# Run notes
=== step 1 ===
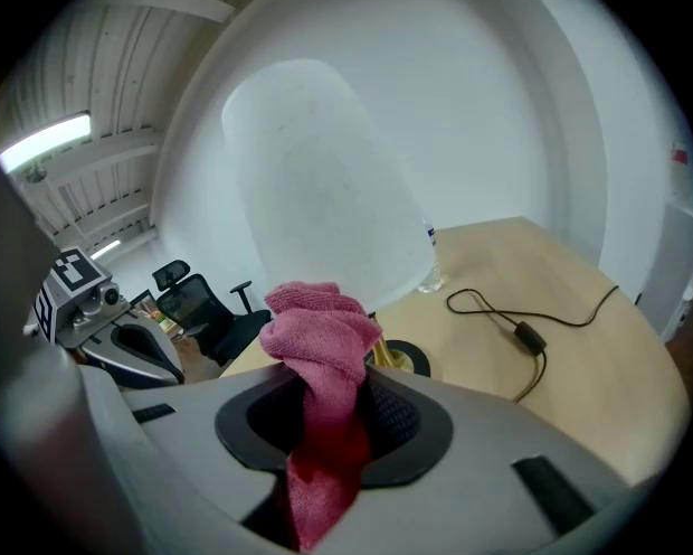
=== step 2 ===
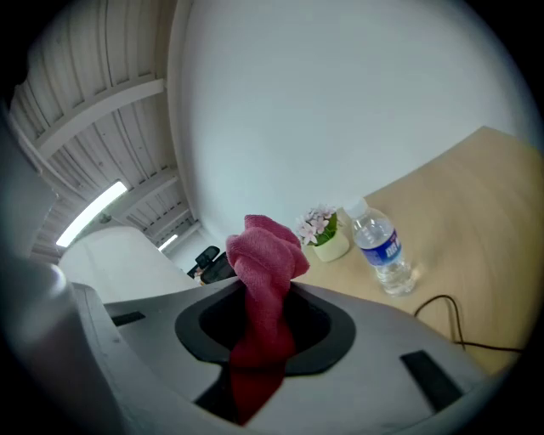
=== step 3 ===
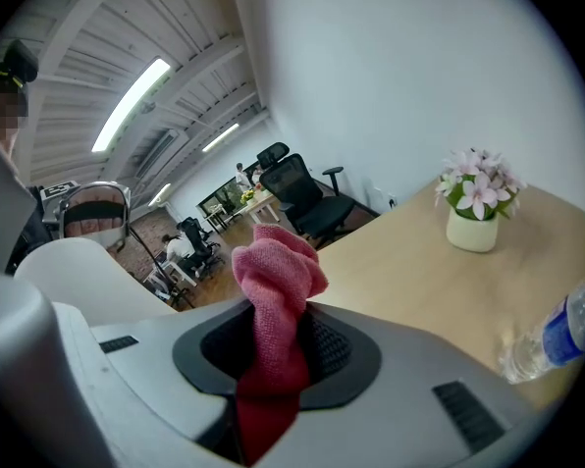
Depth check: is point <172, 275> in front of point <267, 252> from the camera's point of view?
No
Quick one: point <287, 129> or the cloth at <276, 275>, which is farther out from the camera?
Between the cloth at <276, 275> and point <287, 129>, the object deeper in the scene is point <287, 129>.
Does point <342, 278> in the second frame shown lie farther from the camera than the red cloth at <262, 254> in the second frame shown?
Yes
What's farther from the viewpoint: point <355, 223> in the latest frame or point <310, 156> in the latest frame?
Between point <355, 223> in the latest frame and point <310, 156> in the latest frame, the object deeper in the scene is point <310, 156> in the latest frame.
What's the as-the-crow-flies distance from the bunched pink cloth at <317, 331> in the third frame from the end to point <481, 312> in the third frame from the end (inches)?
The actual distance between the bunched pink cloth at <317, 331> in the third frame from the end and point <481, 312> in the third frame from the end is close to 14.4 inches.
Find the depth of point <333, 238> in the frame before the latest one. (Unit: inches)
The distance between the lens and point <333, 238> in the frame before the latest one is 16.2 inches.
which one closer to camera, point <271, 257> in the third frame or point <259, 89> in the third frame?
Between point <259, 89> in the third frame and point <271, 257> in the third frame, the nearer to the camera turns out to be point <271, 257> in the third frame.
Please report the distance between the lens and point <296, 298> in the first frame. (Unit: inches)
The depth of point <296, 298> in the first frame is 3.8 inches.
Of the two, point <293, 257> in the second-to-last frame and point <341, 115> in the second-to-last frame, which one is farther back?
Comparing how far point <293, 257> in the second-to-last frame and point <341, 115> in the second-to-last frame are from the camera, the farther is point <341, 115> in the second-to-last frame.
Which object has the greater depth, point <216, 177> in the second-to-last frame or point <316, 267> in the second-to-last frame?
Of point <216, 177> in the second-to-last frame and point <316, 267> in the second-to-last frame, the camera is farther from point <216, 177> in the second-to-last frame.
